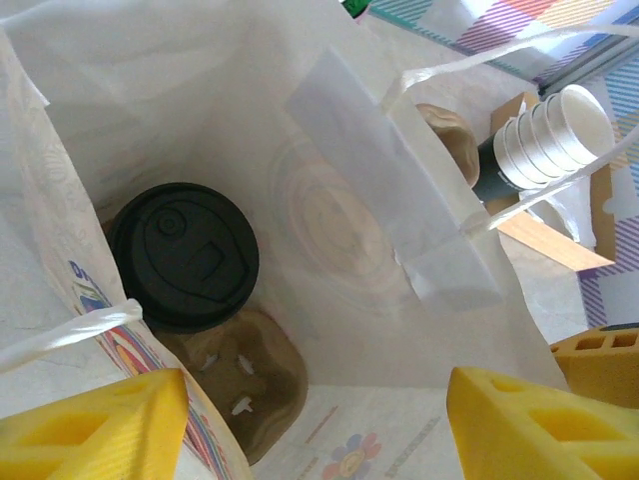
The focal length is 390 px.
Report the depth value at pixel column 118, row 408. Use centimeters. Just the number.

7.1

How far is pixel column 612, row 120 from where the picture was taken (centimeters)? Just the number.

68.2

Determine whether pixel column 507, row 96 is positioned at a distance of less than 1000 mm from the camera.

Yep

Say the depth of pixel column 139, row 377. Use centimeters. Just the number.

8.4

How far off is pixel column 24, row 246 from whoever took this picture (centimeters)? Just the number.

30.6

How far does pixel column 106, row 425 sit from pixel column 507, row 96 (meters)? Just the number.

0.770

